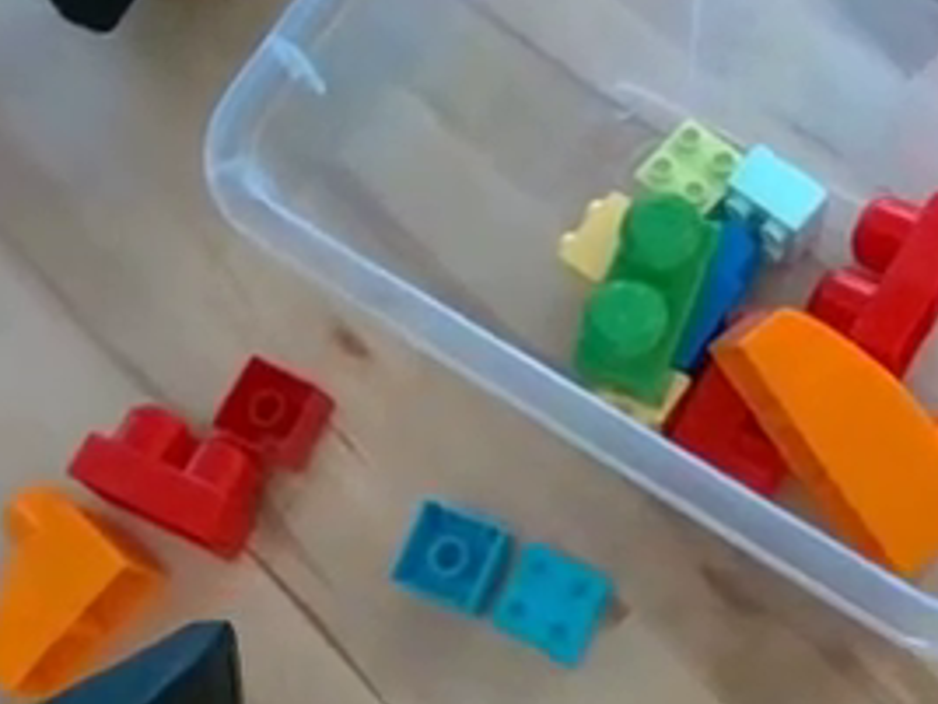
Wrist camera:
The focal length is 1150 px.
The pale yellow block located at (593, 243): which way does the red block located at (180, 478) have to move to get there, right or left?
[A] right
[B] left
A
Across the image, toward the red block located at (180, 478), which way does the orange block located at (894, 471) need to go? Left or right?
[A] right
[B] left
B
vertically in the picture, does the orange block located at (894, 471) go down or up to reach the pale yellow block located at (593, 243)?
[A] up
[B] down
A
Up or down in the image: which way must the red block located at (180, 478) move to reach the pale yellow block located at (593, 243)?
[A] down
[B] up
B
